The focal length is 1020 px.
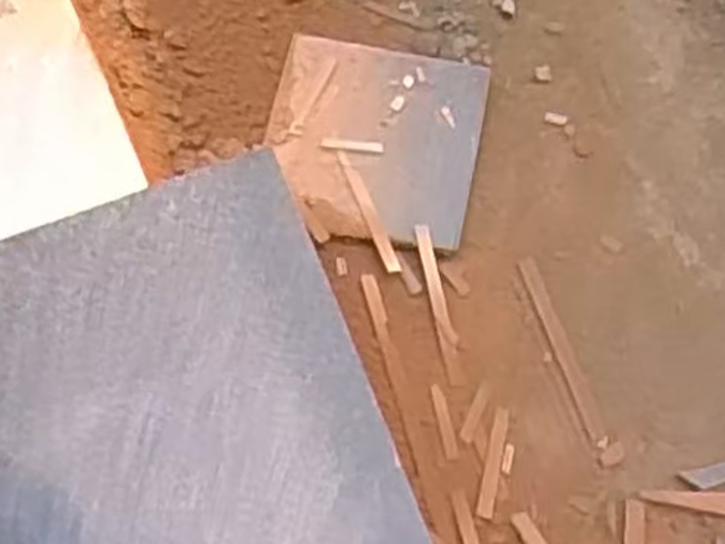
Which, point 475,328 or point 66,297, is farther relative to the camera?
point 475,328

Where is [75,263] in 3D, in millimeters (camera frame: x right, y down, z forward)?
(-127, -4, 451)

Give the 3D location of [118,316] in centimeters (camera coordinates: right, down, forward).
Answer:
(-10.6, 2.0, 44.2)

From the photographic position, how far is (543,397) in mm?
490

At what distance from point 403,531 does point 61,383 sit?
15.7cm

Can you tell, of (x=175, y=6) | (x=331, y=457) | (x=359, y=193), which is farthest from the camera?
(x=175, y=6)

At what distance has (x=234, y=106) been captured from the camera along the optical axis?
55.1cm

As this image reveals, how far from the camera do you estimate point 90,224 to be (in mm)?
459

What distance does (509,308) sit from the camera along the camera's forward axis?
1.654 ft

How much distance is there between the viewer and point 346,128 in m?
0.534

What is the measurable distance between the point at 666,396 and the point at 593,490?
60mm

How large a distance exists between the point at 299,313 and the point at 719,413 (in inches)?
8.28

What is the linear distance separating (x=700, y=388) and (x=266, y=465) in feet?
0.713

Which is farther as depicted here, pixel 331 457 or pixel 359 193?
pixel 359 193

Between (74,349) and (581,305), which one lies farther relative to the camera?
(581,305)

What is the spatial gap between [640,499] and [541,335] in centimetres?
9.0

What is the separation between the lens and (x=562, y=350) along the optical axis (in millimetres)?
499

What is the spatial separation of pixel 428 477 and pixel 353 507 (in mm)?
77

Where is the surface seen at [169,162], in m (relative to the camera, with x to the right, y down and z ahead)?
(-0.099, -0.056, 0.523)

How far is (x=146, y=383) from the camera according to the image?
1.419 ft

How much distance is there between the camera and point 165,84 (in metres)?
0.547

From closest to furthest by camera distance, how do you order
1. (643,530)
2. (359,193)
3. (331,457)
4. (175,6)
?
(331,457) → (643,530) → (359,193) → (175,6)

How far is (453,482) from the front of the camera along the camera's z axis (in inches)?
18.79
